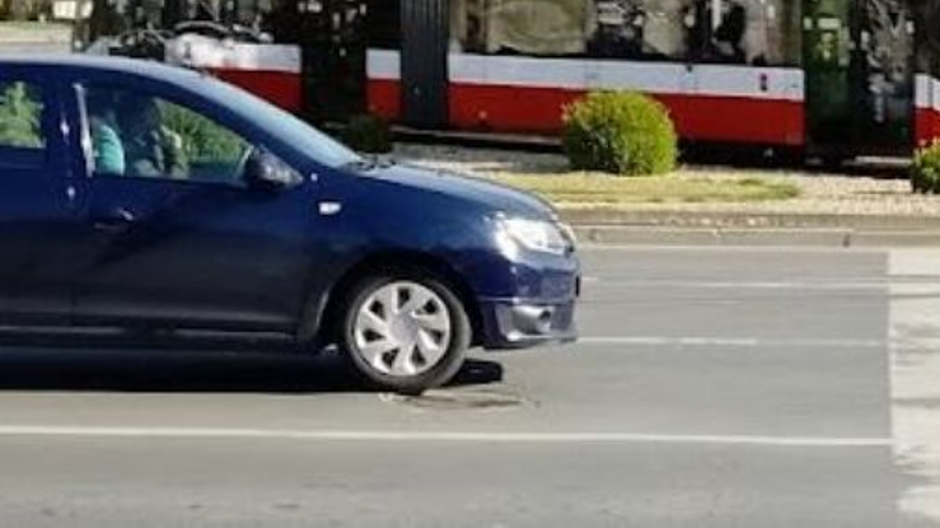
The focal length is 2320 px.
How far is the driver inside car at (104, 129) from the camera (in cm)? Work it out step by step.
Edge pixels: (100, 94), (111, 174)
Real span ~ 36.3 cm
Apparent span = sqrt((111 - 100)**2 + (174 - 94)**2) = 81 px
Distance = focal length * real span / apparent span = 2320 * 36.3 / 81 = 1039.7 cm
